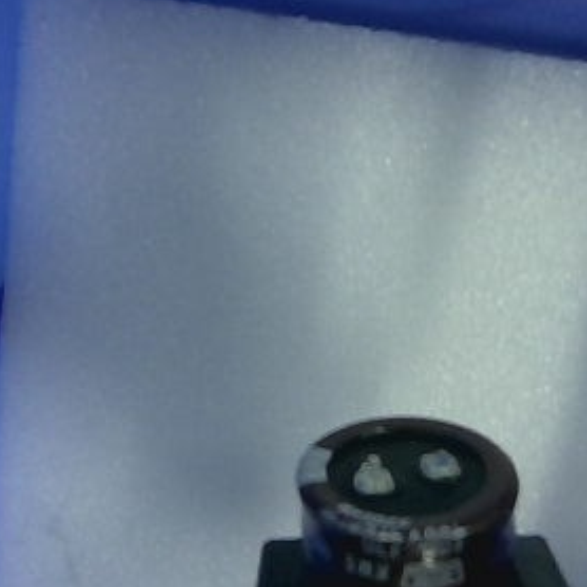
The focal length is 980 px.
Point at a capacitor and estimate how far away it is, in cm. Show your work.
Location: (406, 499)
Endpoints: (309, 580), (505, 580)
Size in pixels = 505 − 309 = 196 px
True size ≈ 2.6 cm
Distance = focal length × true size / size in pixels = 980 × 2.6 / 196 = 13.0 cm
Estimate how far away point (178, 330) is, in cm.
19.8
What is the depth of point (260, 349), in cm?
20.0
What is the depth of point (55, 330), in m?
0.20
